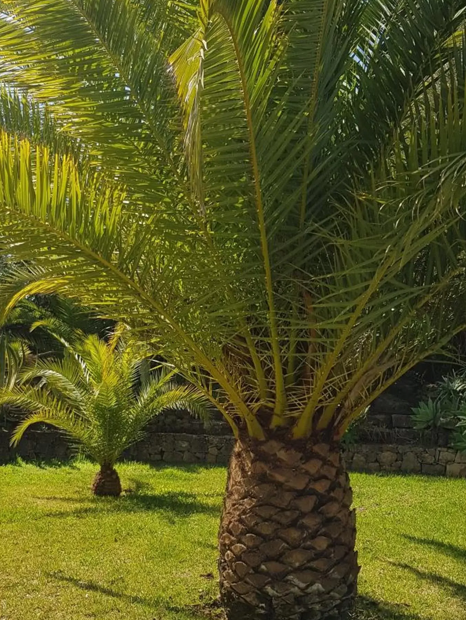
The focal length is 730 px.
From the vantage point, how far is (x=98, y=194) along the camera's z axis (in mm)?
4171

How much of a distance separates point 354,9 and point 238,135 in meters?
1.26

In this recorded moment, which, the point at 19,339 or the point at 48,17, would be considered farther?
the point at 19,339

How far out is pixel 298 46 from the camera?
3943 mm

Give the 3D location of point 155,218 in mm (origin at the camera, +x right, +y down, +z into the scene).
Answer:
(-439, -519, 4133)

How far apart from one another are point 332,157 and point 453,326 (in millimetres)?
1563

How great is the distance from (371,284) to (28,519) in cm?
532

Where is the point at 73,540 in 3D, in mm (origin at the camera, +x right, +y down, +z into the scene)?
(-1533, 2215, 6941)

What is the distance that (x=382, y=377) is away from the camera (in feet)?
17.7

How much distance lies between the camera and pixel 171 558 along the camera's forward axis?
6457 millimetres

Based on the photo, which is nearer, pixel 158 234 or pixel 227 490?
pixel 158 234

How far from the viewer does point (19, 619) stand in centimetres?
480

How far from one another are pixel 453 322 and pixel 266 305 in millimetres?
1394

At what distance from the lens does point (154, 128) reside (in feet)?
13.2

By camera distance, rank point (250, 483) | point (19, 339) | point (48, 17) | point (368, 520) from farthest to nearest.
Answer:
1. point (19, 339)
2. point (368, 520)
3. point (250, 483)
4. point (48, 17)

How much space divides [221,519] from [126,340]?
2.14m

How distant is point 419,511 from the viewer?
29.1 feet

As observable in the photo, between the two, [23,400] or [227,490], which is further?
[23,400]

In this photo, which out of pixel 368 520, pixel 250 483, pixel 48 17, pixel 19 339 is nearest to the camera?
pixel 48 17

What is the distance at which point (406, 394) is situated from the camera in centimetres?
1463

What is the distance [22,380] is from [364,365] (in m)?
6.34

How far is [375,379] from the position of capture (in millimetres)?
5120

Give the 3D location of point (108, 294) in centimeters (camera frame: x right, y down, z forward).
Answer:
(-77, -9, 448)
